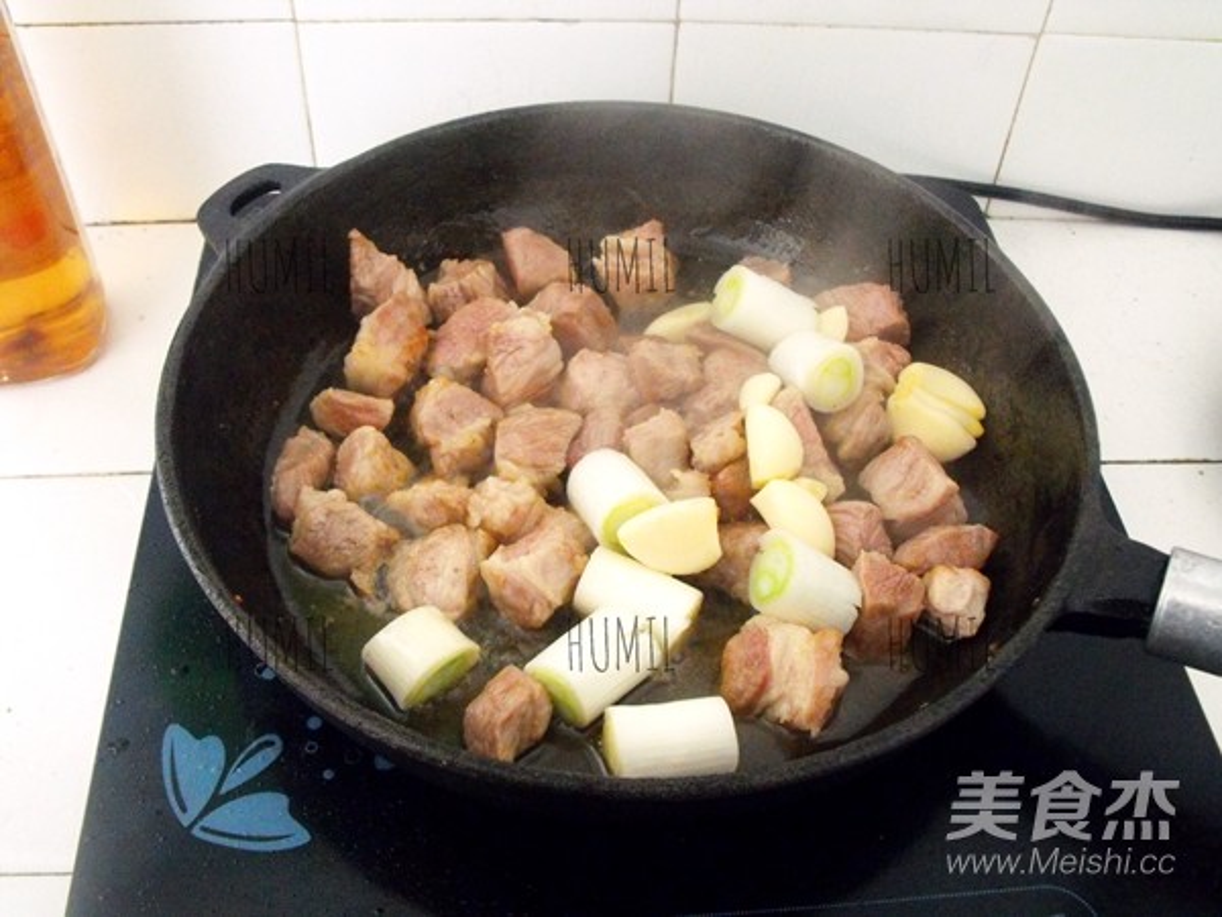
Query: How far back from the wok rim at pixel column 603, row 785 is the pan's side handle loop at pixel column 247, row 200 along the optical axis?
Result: It's 176mm deeper.
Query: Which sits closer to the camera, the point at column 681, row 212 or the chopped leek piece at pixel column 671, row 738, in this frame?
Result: The chopped leek piece at pixel column 671, row 738 is the nearer one.
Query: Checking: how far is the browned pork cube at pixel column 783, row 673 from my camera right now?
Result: 544mm from the camera.
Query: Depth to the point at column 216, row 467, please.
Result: It's roughly 599mm from the lens.
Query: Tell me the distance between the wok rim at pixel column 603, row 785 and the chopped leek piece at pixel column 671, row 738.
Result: About 57mm apart.
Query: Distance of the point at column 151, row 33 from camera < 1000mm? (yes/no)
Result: Yes
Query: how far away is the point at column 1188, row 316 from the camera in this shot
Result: Roughly 740mm from the viewpoint.
